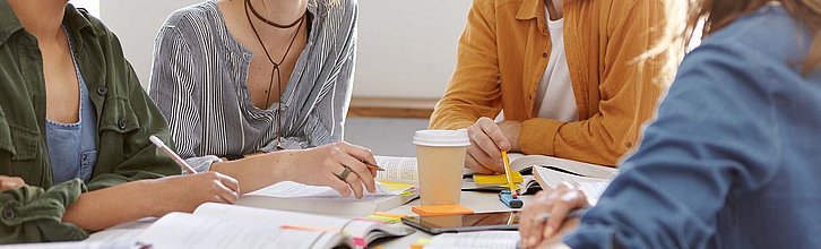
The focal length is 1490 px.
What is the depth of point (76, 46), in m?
2.46
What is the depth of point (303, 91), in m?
3.23
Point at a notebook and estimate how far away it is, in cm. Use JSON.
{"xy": [334, 202], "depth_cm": 239.6}
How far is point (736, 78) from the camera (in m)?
1.62
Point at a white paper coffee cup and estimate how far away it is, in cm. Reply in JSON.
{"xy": [440, 164], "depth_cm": 242.1}
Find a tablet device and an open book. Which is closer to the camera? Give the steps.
Tablet device: at (465, 222), depth: about 223.7 cm
Open book: at (546, 165), depth: about 270.5 cm
Depths: 223.7 < 270.5
Answer: tablet device
